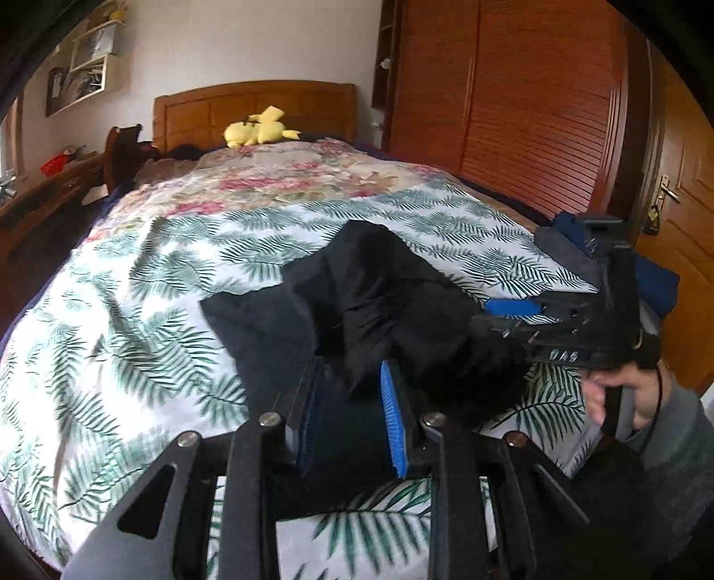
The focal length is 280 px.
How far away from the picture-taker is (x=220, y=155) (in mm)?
1297

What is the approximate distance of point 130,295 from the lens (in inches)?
13.42

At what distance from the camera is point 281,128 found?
4.797ft

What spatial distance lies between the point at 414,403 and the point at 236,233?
575 mm

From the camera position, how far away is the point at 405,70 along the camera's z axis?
127.5 cm

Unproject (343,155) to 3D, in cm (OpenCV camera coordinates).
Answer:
(-6.2, -81.5, 143.9)

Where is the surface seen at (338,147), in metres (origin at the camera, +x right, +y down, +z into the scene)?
(-0.102, -0.952, 1.564)

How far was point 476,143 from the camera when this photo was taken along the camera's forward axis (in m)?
1.003

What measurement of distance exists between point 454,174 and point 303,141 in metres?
0.939

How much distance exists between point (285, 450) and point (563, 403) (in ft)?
1.070

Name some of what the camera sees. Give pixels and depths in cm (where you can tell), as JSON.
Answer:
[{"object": "leaf-print bedspread", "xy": [134, 313], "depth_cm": 31.3}, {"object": "crumpled black garment", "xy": [374, 302]}]

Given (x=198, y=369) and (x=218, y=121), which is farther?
(x=218, y=121)

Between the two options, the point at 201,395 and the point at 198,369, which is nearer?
the point at 201,395

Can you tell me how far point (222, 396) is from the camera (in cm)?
23.5

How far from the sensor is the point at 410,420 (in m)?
0.079

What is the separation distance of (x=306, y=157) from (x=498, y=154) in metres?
0.974

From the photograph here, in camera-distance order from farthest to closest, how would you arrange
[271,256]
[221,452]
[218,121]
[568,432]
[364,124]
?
[364,124] → [218,121] → [271,256] → [568,432] → [221,452]

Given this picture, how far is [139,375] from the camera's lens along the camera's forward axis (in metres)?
0.224
